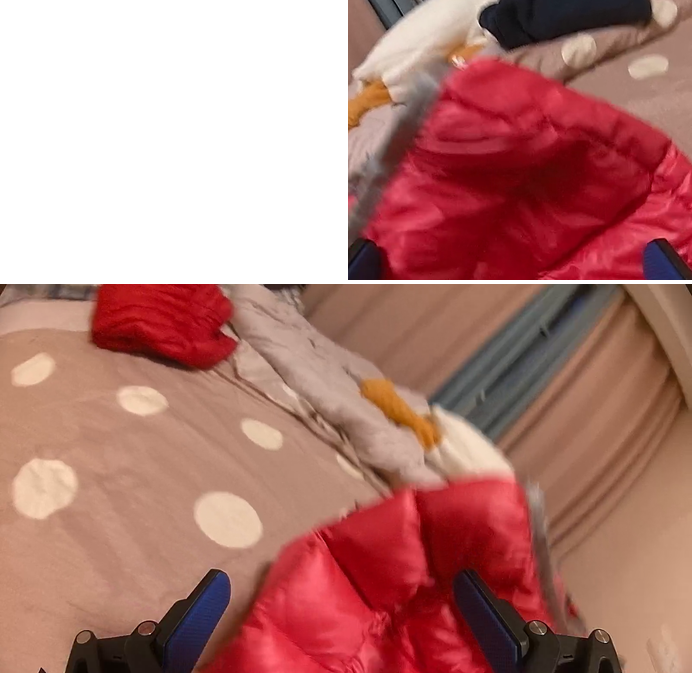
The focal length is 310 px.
Prompt: Would you say the spot at (662,104) is behind the spot at (360,250), depth-wise, from the camera's view? Answer yes or no.
Response: yes

Prompt: Compare the depth of the spot at (532,19) and the spot at (649,116); which is closer to the camera?
Response: spot at (649,116)

Prompt: How far from the spot at (410,77) is the spot at (638,5)? [cm] A rough figure will do. Leave out the unit.
Response: 48

Prompt: Need depth of the spot at (410,77) from the camera. [cm] A rough figure will do. Leave out the unit.
Response: 65

